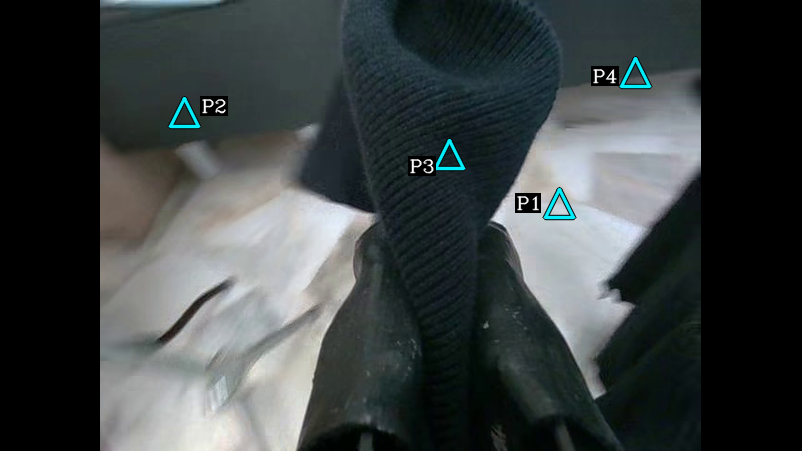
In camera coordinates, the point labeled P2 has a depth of 92.1 cm.
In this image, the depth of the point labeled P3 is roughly 6.2 cm.
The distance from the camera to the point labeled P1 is 92.3 cm.
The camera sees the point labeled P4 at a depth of 82.2 cm.
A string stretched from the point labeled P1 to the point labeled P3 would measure 94.4 cm.
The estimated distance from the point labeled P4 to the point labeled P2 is 105.4 cm.
